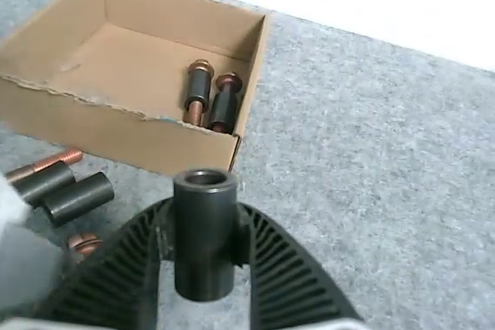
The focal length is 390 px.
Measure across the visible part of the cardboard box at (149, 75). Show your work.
Real span ≈ 14.9 cm
Edge pixels: (9, 36), (251, 104)
Span in the image = sqrt((251 - 9)^2 + (104 - 36)^2) = 251 px
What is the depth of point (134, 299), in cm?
8.3
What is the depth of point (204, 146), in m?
0.222
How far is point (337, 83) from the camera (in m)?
0.360
